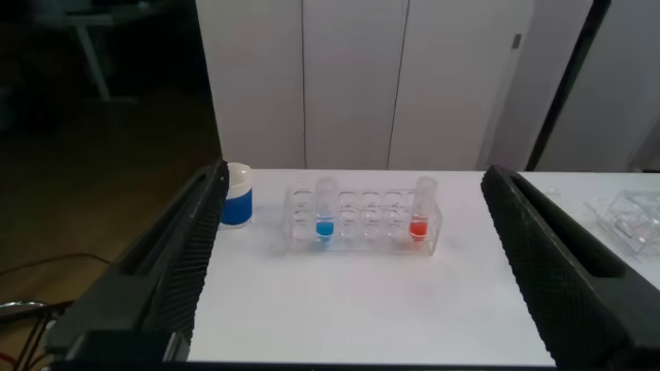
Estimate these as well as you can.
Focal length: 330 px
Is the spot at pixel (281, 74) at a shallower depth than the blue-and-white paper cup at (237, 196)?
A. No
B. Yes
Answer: A. No
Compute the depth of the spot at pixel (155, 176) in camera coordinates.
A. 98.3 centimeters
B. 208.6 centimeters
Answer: B. 208.6 centimeters
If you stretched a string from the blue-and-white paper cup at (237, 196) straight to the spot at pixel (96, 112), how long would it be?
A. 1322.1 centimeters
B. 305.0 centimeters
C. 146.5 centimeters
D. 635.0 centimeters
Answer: B. 305.0 centimeters
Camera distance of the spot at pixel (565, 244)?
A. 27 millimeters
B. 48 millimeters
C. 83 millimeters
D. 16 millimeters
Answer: C. 83 millimeters
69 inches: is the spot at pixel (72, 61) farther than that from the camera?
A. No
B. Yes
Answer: B. Yes
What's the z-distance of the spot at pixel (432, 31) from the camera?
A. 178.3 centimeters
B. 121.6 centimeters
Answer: B. 121.6 centimeters
